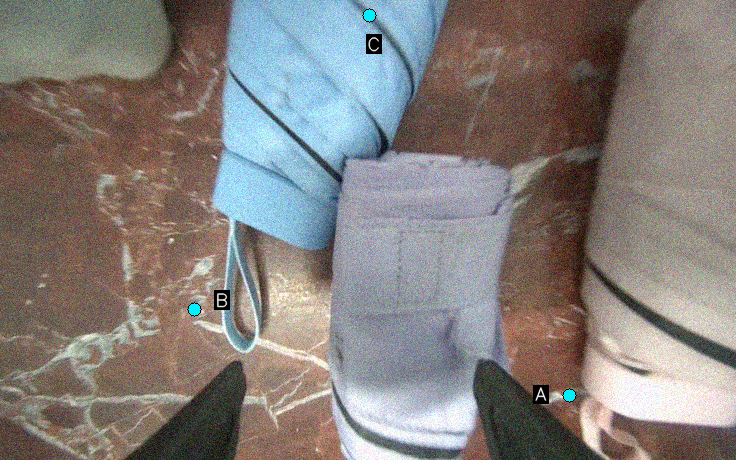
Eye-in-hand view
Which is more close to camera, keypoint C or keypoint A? Keypoint C.
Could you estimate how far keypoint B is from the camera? 146 mm.
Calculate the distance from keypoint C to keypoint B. 157 mm.
